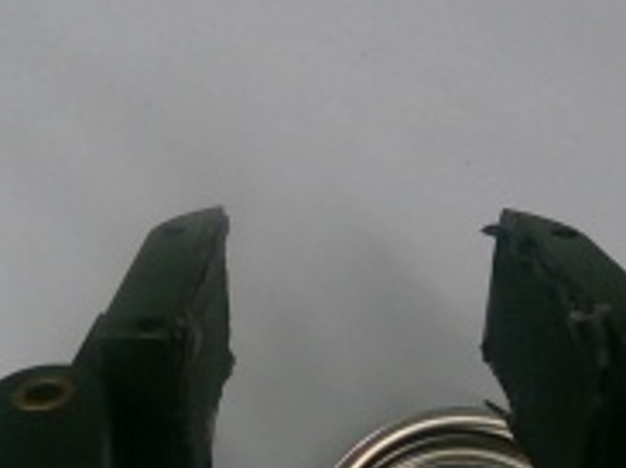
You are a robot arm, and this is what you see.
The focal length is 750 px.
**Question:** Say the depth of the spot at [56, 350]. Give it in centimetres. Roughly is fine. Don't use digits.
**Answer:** seventeen centimetres

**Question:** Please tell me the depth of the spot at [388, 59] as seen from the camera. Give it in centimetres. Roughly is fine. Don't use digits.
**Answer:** twenty-two centimetres

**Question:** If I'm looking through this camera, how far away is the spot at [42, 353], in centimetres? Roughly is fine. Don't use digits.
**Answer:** sixteen centimetres

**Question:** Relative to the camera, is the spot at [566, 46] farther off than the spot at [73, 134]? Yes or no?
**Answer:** yes

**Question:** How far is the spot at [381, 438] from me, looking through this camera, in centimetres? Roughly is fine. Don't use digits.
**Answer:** fifteen centimetres

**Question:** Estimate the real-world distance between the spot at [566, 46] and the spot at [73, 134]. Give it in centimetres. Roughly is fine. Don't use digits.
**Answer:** fifteen centimetres

